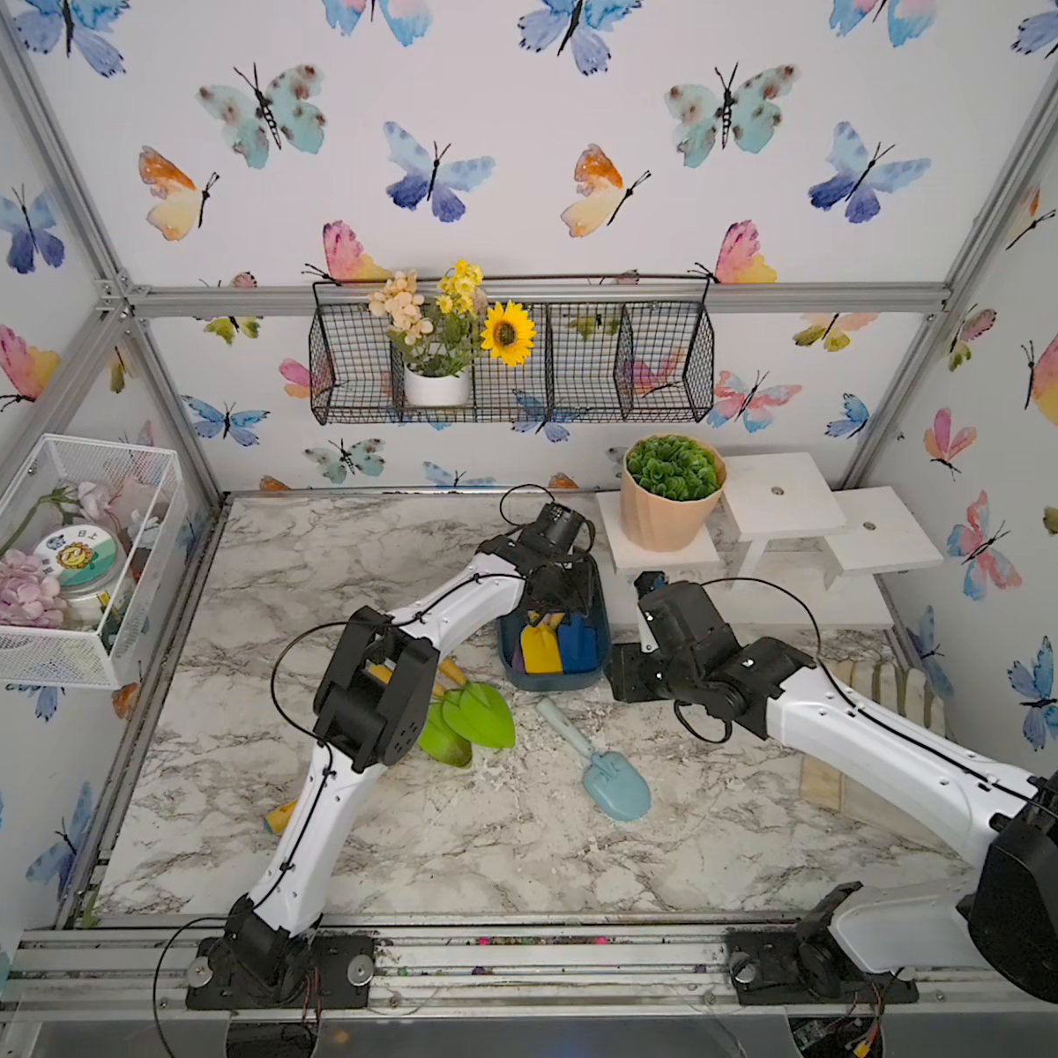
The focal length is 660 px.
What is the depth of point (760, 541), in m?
0.982
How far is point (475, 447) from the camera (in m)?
1.189
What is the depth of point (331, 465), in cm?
123.1
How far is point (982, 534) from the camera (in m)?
0.920
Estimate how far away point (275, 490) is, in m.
1.265
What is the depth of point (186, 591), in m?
1.159
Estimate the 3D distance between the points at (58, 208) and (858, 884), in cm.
120.6
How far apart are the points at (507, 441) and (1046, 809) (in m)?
0.905
